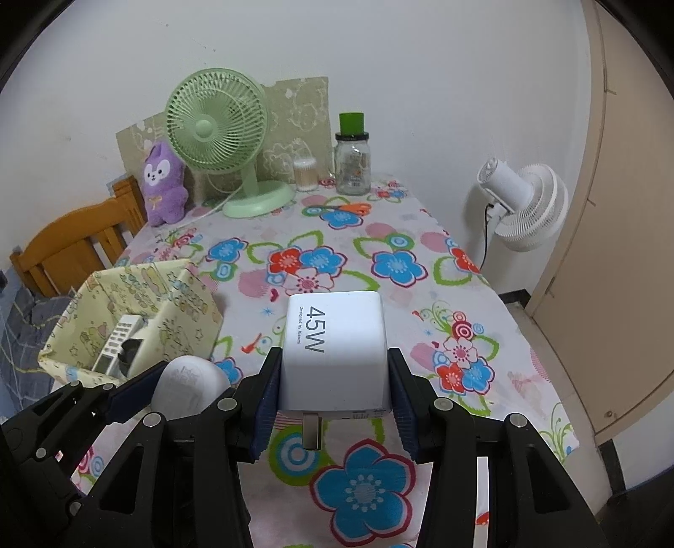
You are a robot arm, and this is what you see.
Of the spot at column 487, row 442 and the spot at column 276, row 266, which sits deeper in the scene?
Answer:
spot at column 276, row 266
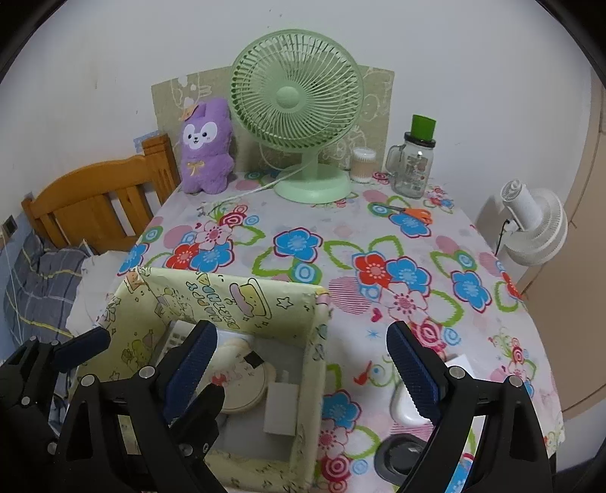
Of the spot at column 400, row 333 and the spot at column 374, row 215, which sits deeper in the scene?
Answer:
spot at column 374, row 215
